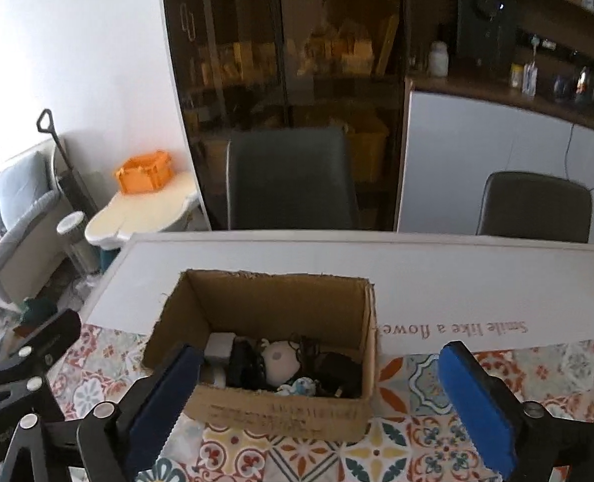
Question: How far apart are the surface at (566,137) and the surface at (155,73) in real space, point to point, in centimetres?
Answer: 184

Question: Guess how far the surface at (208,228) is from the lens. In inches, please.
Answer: 57

